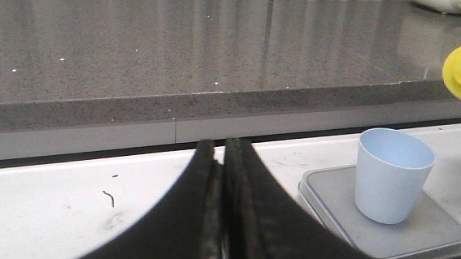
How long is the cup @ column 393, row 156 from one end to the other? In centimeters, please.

10.3cm end to end.

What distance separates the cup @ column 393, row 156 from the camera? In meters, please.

It's roughly 0.448m from the lens.

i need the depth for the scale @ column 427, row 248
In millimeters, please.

Roughly 410mm.

